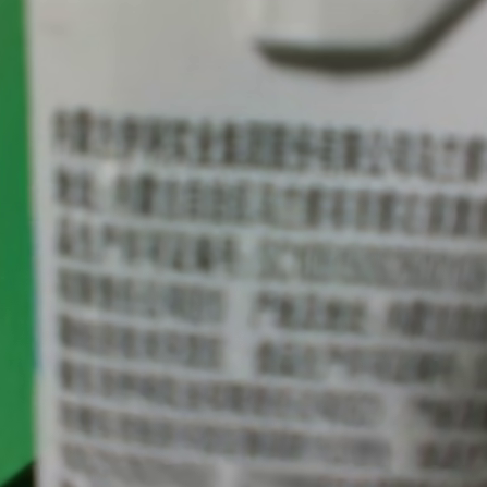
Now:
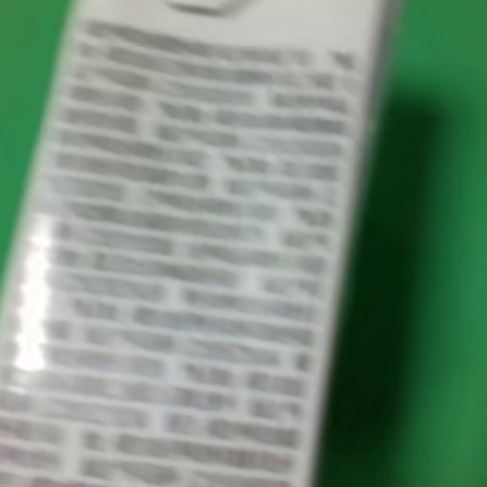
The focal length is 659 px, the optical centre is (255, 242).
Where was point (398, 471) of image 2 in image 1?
out of view
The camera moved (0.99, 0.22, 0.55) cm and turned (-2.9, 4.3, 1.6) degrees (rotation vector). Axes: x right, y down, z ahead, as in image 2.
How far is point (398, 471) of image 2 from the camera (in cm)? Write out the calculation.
In image 1: out of view, so can't triangulate
Depth ≈ 13.4 cm
